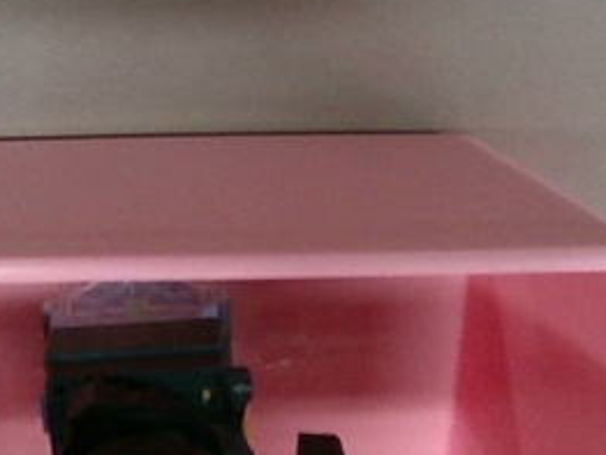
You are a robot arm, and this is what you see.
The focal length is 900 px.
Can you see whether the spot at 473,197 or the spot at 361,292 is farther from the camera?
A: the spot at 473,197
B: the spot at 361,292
B
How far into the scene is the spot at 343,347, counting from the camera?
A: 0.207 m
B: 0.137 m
A
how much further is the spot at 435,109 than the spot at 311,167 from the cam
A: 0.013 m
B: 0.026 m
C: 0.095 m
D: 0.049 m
B
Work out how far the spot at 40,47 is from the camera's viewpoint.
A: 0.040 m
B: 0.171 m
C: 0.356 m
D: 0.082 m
B
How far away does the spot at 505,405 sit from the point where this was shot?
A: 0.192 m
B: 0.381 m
A
